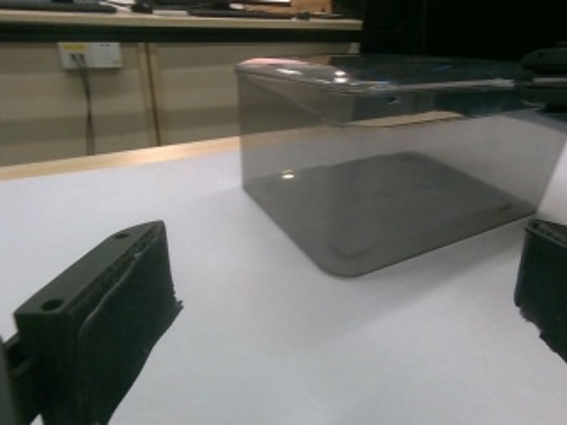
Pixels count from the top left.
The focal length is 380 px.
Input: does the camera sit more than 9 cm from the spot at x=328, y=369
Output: yes
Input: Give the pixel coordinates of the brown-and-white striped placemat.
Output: no brown-and-white striped placemat visible
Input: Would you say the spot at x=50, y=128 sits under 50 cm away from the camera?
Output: no
